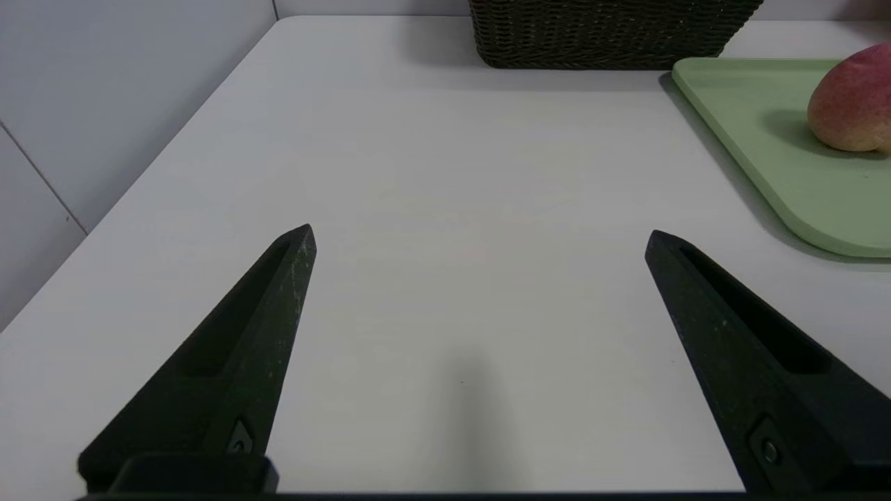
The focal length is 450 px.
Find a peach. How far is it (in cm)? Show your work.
Location: (852, 100)
Endpoints: (848, 57), (848, 151)
Apparent size = 151 − 57 = 94 px
Real size ≈ 6.4 cm
Depth = focal length × real size / apparent size = 450 × 6.4 / 94 = 30.6 cm
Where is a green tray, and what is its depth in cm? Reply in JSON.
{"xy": [751, 133], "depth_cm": 34.4}
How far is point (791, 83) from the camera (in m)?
0.405
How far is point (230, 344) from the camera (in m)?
0.081
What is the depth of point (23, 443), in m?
0.178
